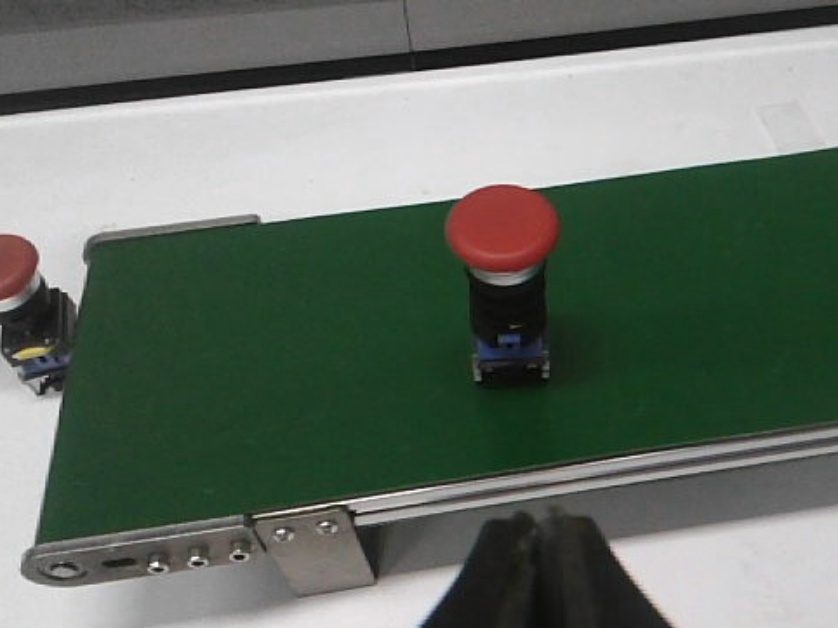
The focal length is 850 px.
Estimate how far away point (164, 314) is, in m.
0.361
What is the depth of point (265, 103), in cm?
54.6
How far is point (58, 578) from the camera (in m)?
0.311
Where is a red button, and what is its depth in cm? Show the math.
Position in the image: (503, 227)
Opposite edges: (445, 228), (558, 228)
Span in pixels = 558 − 445 = 113 px
True span ≈ 3.7 cm
Depth = focal length × true span ÷ span in pixels = 850 × 3.7 ÷ 113 = 27.8 cm
